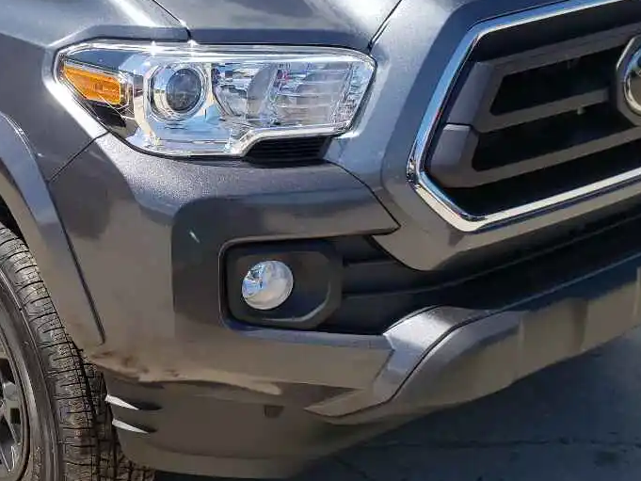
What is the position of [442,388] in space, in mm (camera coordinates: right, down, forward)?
(219, 268, 2243)

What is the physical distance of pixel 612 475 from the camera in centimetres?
318

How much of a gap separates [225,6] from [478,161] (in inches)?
21.9

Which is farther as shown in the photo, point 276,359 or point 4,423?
point 4,423

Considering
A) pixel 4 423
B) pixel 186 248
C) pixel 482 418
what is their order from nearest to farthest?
pixel 186 248 → pixel 4 423 → pixel 482 418

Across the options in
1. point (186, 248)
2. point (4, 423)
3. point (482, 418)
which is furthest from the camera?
point (482, 418)

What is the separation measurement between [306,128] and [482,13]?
1.29 feet

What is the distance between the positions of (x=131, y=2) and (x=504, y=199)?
806mm

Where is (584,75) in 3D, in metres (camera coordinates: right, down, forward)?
(0.52, -0.33, 2.45)

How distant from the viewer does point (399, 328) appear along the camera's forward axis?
2.24 m

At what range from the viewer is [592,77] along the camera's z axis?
2456 mm

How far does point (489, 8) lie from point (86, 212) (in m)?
0.84

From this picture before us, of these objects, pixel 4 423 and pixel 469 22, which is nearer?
pixel 469 22

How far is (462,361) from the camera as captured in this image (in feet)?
7.34

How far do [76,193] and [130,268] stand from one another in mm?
181

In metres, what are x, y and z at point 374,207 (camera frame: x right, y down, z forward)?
(0.09, -0.06, 2.16)

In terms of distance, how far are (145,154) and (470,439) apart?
156 centimetres

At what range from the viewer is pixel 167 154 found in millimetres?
2137

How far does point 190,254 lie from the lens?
2.12 m

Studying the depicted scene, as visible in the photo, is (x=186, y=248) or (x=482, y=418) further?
(x=482, y=418)

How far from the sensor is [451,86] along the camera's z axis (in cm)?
219

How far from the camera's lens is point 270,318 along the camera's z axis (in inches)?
86.6

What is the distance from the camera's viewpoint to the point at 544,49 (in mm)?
2319
